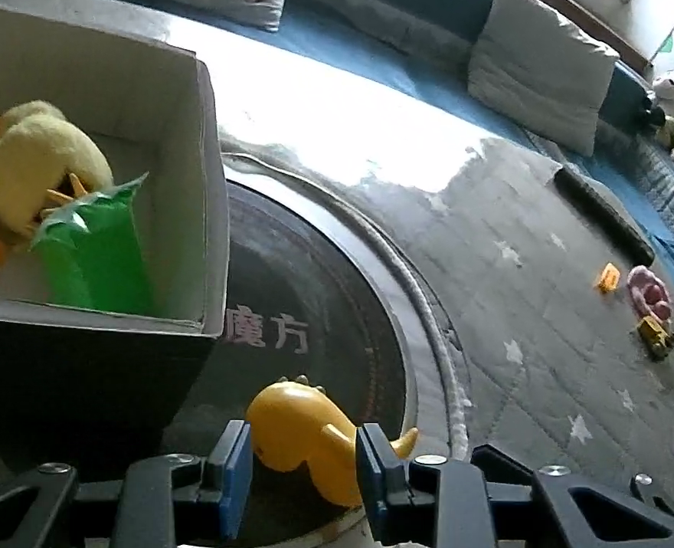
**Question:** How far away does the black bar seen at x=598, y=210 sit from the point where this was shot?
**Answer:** Depth: 63.6 centimeters.

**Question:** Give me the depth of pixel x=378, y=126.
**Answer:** About 50.2 centimeters from the camera.

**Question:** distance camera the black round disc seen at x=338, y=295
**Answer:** It's about 32.9 centimeters away.

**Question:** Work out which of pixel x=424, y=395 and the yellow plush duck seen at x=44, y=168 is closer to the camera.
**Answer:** The yellow plush duck seen at x=44, y=168 is in front.

